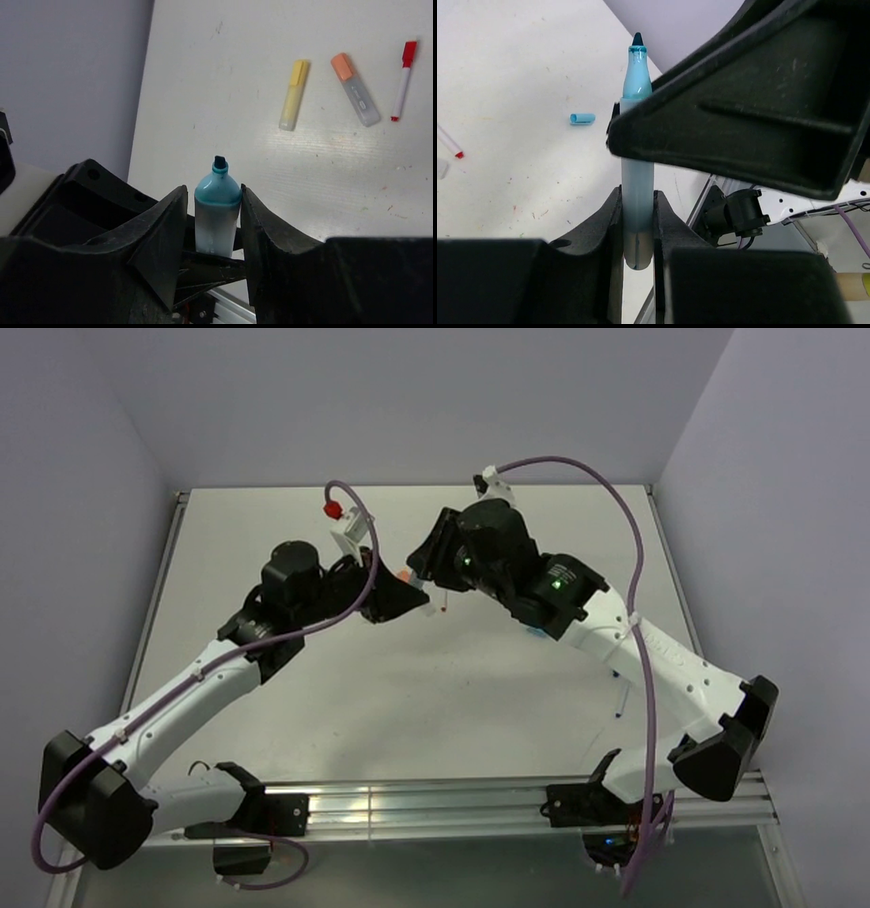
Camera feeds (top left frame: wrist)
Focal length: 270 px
Q: Compute the real length of the orange-capped pen located at 355,99. (Unit: centimeters)
A: 11.8 centimeters
Q: Which is nearer in depth, the yellow capped pen located at 294,94 or the orange-capped pen located at 355,99?
A: the orange-capped pen
